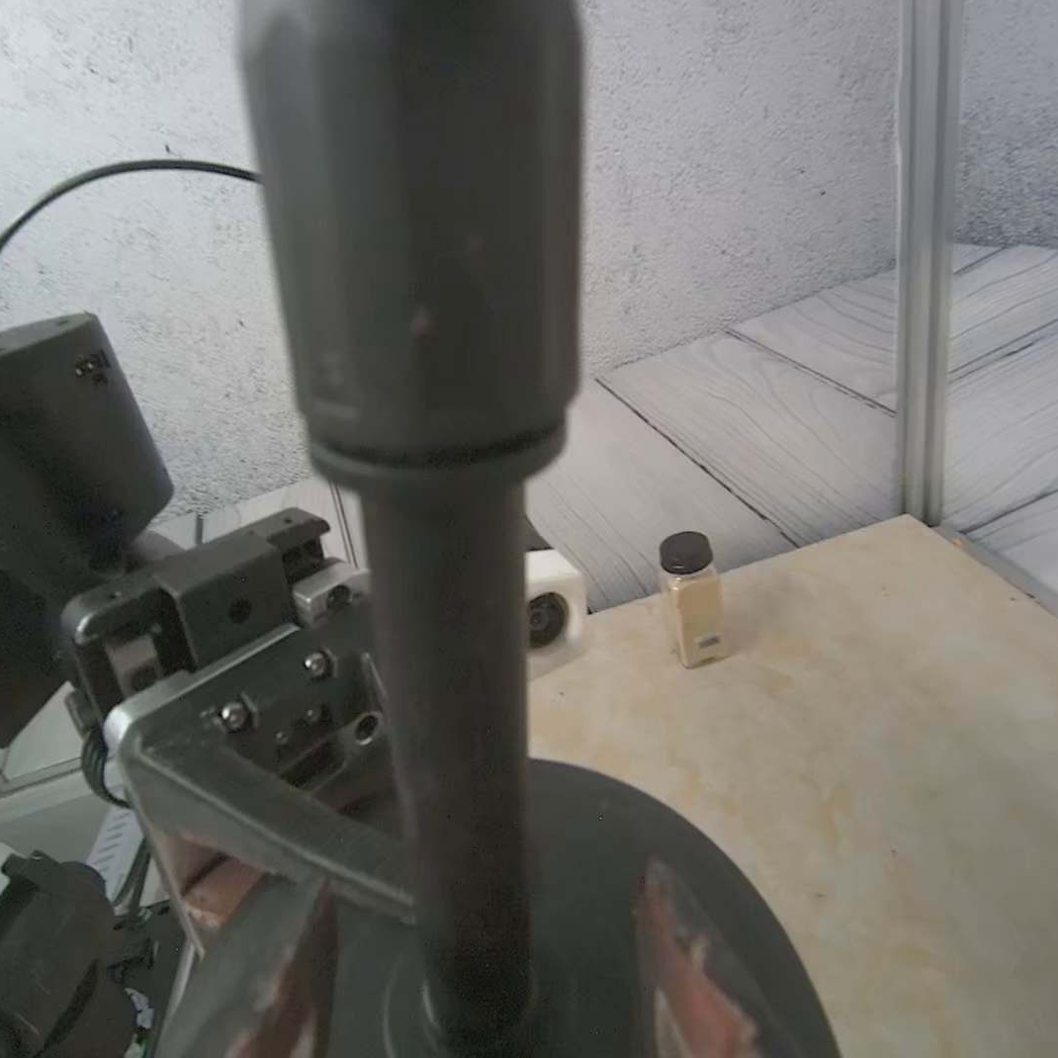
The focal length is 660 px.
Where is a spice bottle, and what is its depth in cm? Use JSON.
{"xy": [690, 581], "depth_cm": 55.3}
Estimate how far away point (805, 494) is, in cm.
69.2
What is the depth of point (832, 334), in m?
0.630
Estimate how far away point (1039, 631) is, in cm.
52.4
